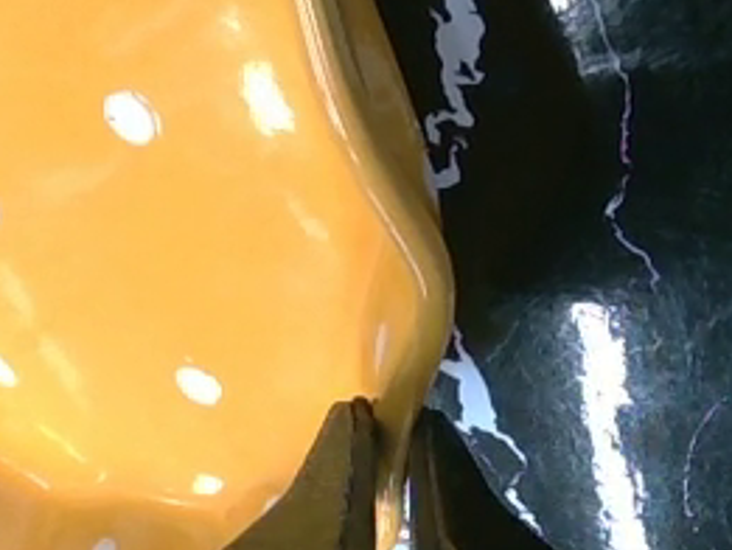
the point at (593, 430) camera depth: 159 mm
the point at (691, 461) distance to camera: 154 mm
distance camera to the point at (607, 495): 166 mm
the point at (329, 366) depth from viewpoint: 166 mm
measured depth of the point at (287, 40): 135 mm
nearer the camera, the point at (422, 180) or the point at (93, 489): the point at (422, 180)
